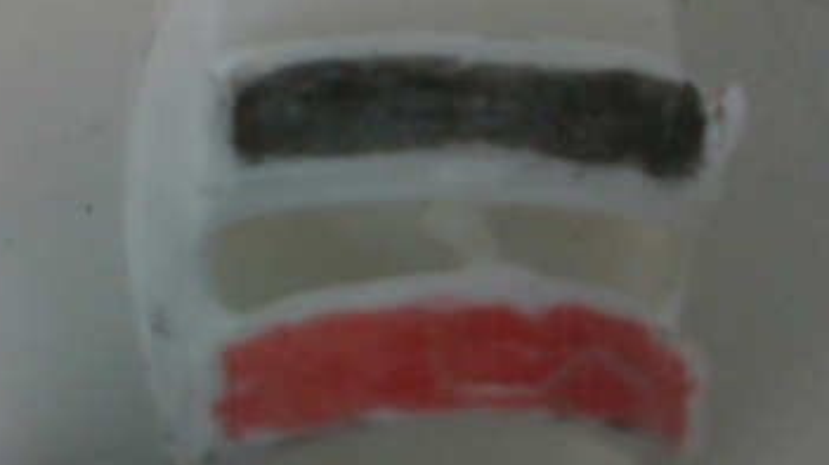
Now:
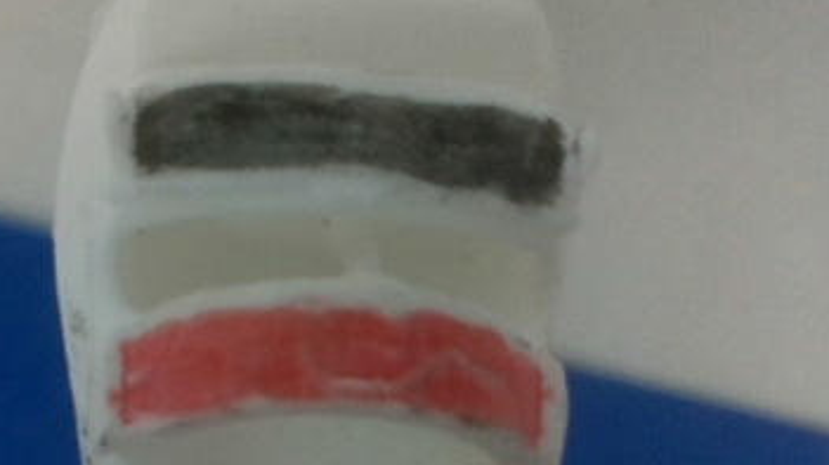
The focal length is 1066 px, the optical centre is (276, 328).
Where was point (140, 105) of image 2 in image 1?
moved
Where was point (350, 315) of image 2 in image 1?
moved
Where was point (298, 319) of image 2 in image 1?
moved
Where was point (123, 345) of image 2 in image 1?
moved
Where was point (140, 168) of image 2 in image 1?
moved
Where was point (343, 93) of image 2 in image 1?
moved
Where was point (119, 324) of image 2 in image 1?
moved
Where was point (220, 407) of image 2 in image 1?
moved
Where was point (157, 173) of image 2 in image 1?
moved
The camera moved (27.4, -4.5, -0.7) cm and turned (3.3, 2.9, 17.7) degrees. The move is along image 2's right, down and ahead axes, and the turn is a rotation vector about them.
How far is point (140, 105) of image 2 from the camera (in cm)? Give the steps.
Match in image 1: it moved, so can't triangulate
Depth by eye ≈ 9.0 cm
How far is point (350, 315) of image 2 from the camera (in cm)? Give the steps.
Match in image 1: it moved, so can't triangulate
Depth by eye ≈ 8.9 cm
